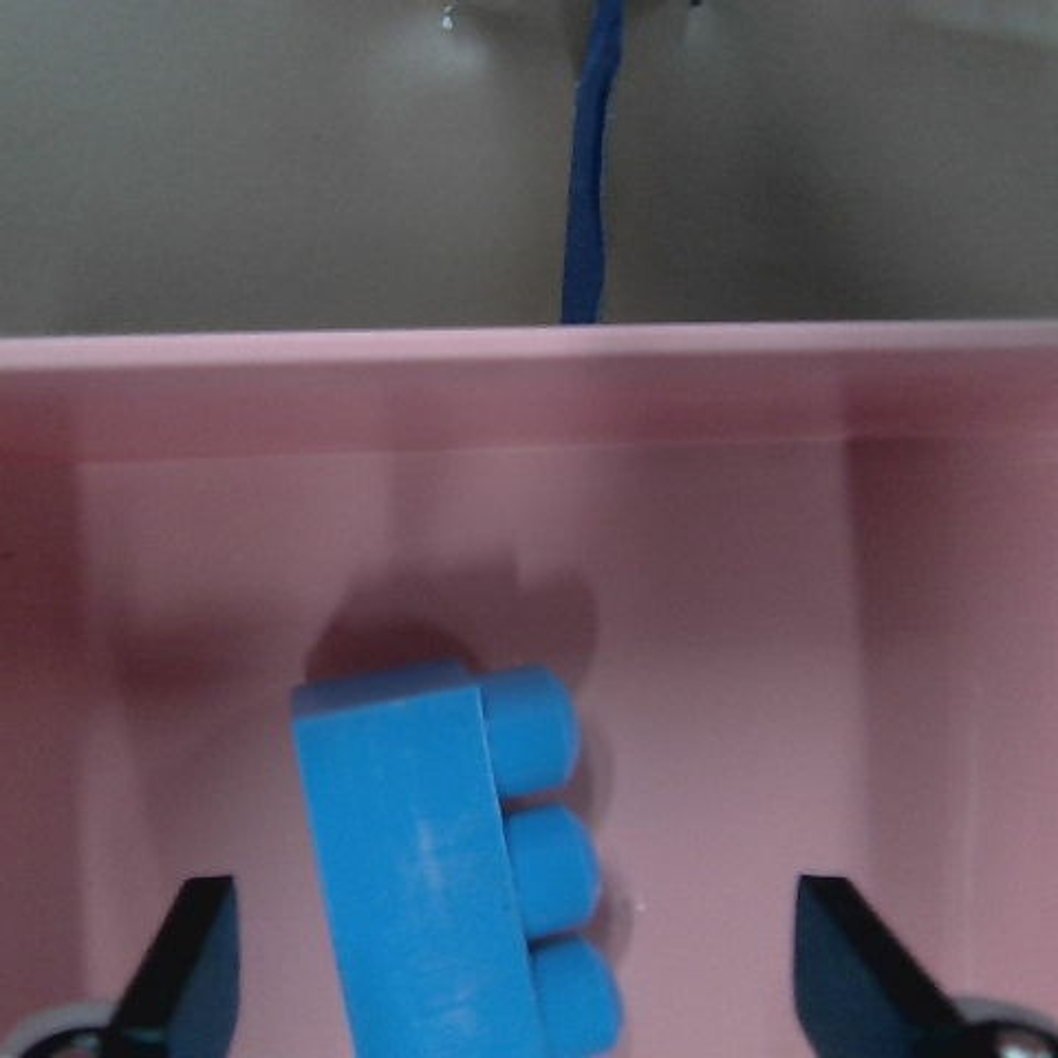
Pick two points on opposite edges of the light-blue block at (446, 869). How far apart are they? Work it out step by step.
Actual size: about 5.5 cm
Edges: (325, 888), (588, 847)
Apparent size = sqrt((588 - 325)^2 + (888 - 847)^2) = 266 px
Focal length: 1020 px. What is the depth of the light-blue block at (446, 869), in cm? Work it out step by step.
Distance = focal length * actual size / apparent size = 1020 * 5.5 / 266 = 21.1 cm
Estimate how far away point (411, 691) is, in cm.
21.6
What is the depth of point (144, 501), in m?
0.23
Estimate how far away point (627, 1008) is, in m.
0.25
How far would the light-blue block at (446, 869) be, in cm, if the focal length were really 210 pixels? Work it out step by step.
Distance = focal length * actual size / apparent size = 210 * 5.5 / 266 = 4.3 cm
